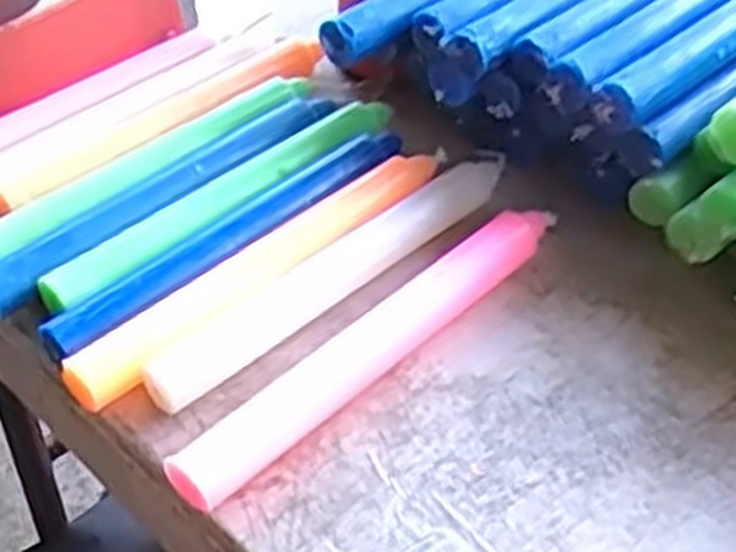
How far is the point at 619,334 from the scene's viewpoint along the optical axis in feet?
1.480

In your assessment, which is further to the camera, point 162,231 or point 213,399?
point 162,231

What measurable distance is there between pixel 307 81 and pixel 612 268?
19.4 cm

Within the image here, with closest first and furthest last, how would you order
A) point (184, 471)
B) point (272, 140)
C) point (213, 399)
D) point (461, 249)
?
point (184, 471)
point (213, 399)
point (461, 249)
point (272, 140)

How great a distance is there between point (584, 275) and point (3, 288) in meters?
0.248

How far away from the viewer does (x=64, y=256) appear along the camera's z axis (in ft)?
1.480

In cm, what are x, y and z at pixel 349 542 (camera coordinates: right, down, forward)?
(-0.7, 9.3, 37.6)

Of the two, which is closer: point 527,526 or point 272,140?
point 527,526

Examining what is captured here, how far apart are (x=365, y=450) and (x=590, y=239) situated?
0.157 m

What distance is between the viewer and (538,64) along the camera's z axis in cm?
47.2

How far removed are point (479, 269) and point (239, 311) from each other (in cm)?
10.2

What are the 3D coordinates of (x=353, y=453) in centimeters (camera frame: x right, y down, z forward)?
(-0.5, 6.6, 40.3)

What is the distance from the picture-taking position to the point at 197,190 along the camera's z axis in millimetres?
490

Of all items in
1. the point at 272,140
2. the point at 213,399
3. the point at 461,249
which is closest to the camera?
the point at 213,399

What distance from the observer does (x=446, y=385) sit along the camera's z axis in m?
0.429

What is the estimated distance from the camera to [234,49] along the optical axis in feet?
1.892

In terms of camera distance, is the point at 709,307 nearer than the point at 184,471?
No

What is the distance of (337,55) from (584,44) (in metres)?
0.109

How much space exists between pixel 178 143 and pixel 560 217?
18.2 cm

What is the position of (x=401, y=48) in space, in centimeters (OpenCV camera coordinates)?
(1.6, -11.2, 53.1)

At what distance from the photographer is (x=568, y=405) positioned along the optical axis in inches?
16.60

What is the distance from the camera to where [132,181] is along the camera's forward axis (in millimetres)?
489

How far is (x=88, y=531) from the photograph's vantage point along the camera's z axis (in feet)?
2.652
